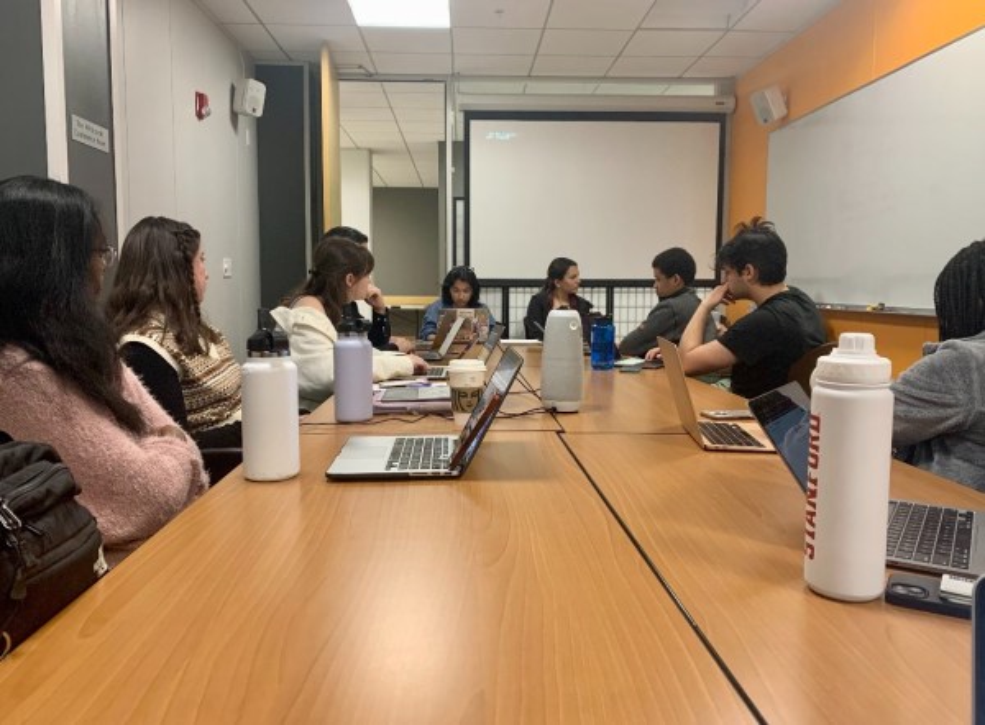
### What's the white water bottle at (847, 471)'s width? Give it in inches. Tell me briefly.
Just about 3 inches.

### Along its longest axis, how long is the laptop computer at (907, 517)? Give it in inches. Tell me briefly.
14 inches or so.

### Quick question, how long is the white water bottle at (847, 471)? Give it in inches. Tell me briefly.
close to 10 inches

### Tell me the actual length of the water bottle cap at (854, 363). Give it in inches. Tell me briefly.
Around 3 inches long.

